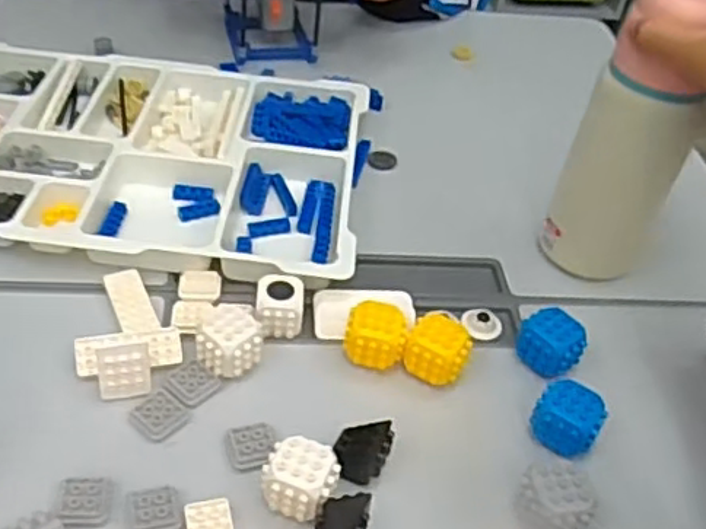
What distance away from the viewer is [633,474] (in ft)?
1.60

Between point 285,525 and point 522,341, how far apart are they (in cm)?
19.8

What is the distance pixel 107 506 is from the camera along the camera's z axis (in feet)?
1.40

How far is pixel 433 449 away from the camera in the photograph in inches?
19.03

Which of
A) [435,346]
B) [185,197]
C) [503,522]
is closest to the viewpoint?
[503,522]

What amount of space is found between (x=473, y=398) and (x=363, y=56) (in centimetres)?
45.0

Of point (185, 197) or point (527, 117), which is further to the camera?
point (527, 117)

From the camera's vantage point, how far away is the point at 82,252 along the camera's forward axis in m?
0.56

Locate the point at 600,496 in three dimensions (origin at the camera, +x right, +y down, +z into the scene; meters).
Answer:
(0.140, 0.132, 0.475)

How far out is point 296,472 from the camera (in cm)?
42.4

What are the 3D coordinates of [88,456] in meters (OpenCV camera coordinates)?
(-0.148, 0.108, 0.449)

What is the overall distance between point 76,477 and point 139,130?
0.32 meters

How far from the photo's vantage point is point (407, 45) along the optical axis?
2.860 feet

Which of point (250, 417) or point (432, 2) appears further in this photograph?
point (432, 2)

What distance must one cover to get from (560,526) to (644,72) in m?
0.28

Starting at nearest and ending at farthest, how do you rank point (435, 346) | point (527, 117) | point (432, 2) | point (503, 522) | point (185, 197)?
point (503, 522), point (435, 346), point (185, 197), point (527, 117), point (432, 2)

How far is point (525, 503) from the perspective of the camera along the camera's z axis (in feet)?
1.44

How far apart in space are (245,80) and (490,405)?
1.264 ft

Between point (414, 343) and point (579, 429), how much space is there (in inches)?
4.18

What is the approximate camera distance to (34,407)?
46.6 cm

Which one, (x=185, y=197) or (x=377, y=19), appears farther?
(x=377, y=19)

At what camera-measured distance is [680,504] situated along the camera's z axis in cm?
47.7

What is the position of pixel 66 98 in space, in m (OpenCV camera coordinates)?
(-0.249, -0.144, 0.695)
